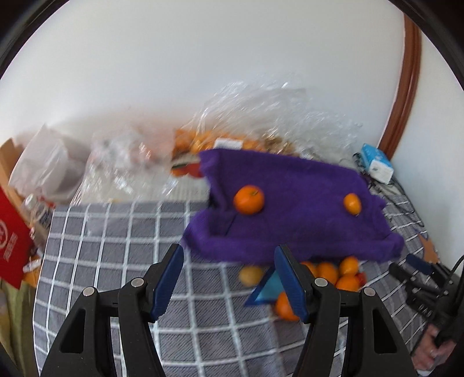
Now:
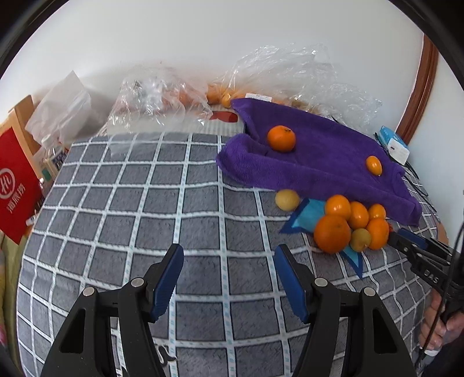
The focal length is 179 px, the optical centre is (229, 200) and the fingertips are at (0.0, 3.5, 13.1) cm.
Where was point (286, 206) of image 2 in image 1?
[248, 283]
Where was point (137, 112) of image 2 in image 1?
[109, 175]
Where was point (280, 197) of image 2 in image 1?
[243, 275]
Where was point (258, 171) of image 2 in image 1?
[222, 251]
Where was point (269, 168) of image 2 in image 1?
[232, 248]
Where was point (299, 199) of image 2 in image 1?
[263, 271]
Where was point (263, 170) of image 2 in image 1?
[227, 249]
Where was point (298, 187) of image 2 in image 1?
[263, 257]
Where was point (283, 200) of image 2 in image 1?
[245, 278]
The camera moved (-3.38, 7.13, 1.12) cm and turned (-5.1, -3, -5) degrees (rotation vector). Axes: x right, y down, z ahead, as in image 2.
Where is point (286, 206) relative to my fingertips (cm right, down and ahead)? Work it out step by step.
Match in image 1: (248, 283)
Lens distortion: too large to triangulate
Depth by eye: about 17.8 cm
Right of the camera: about 5.9 cm
Down from the camera: about 0.5 cm
Offset = (right, down, depth) - fingertips = (5.9, 0.5, 17.8) - (0.0, 3.5, 13.1) = (5.9, -3.0, 4.7) cm
Between the fingers? no
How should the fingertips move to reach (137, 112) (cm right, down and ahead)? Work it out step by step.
Match in image 1: (109, 175)
Lens distortion: too large to triangulate
Depth by eye: about 23.9 cm
Right of the camera: about -15.0 cm
Down from the camera: about -14.4 cm
Offset = (right, down, depth) - fingertips = (-15.0, -14.4, 23.9) - (0.0, 3.5, 13.1) = (-15.0, -17.9, 10.8) cm
Between the fingers? no
